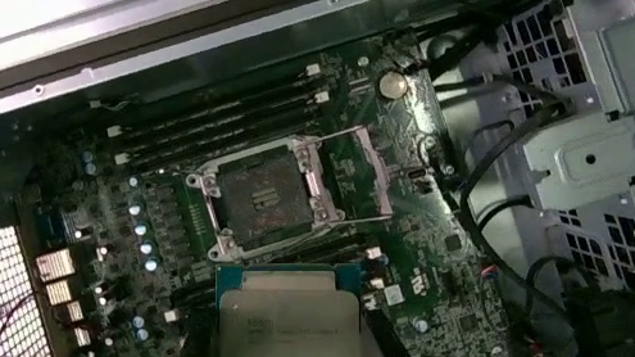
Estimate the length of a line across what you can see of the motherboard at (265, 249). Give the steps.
Real size: about 28.9 cm
Endpoints: (49, 302), (449, 206)
Apparent size = sqrt((449 - 49)^2 + (302 - 206)^2) = 411 px
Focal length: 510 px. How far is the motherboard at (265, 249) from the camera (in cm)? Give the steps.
Distance = focal length * real size / apparent size = 510 * 28.9 / 411 = 35.9 cm
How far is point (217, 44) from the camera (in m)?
0.23
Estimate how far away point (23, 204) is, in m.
0.35
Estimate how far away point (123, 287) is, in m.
0.37
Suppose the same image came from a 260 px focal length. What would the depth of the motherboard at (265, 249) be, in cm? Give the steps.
Distance = focal length * real size / apparent size = 260 * 28.9 / 411 = 18.3 cm
